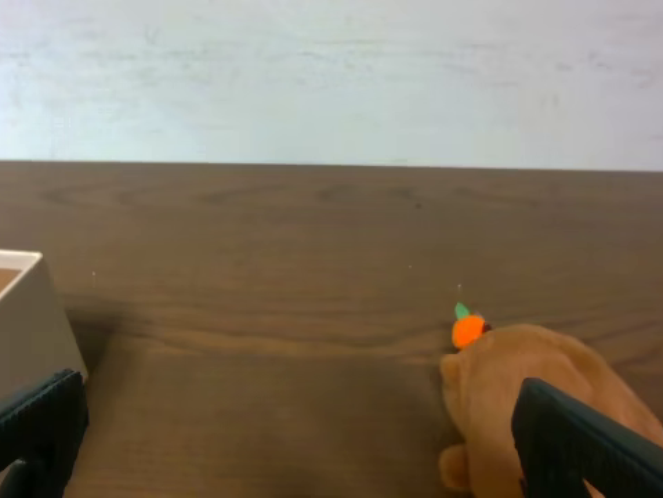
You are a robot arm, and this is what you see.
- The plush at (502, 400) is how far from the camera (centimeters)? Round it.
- 22 centimeters
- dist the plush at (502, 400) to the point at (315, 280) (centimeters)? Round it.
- 21 centimeters
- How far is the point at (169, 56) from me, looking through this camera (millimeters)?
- 520 millimeters
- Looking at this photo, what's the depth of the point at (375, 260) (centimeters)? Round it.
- 42 centimeters
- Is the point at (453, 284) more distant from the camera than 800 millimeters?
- no
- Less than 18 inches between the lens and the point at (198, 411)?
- yes
